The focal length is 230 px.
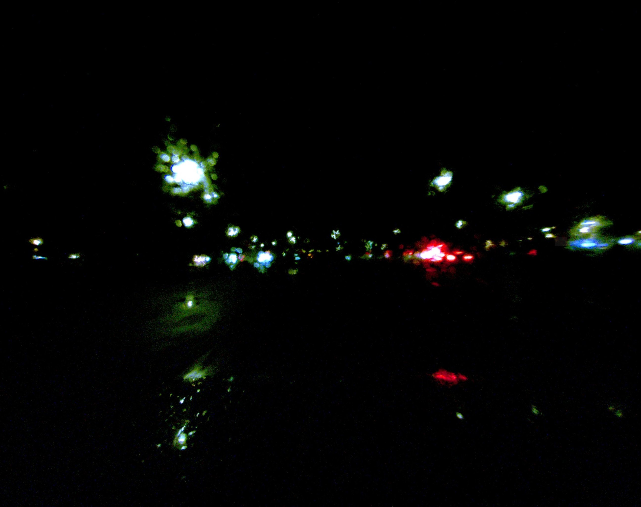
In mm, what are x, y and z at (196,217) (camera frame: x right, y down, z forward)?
(-13177, -4069, 23723)

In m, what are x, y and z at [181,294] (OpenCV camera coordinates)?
(-5.96, 1.63, 9.57)

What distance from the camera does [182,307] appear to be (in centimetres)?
718

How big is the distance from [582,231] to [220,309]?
88510 mm

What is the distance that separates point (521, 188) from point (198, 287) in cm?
1988

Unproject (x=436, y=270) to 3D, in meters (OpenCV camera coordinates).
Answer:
(4.91, 0.64, 9.63)

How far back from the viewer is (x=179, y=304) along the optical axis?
7.82 meters

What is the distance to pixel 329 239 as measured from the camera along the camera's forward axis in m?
63.1

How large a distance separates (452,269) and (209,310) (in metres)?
9.45

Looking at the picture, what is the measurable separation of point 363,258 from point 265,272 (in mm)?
19541

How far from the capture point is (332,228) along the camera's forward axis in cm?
6193

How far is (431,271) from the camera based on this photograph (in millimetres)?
9629

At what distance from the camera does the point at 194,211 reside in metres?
28.6

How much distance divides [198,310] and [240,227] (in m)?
13.9

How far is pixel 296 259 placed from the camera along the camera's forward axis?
123 ft

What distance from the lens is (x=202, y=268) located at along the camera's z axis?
2574 cm

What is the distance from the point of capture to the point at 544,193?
13556 mm

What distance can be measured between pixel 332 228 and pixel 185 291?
53.2m
